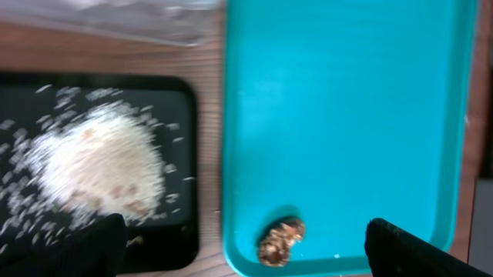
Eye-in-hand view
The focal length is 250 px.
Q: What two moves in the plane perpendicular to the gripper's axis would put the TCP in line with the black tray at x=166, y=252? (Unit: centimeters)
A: 8.8 cm to the left, 16.2 cm down
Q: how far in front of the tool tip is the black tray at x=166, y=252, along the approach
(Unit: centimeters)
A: around 12.1 cm
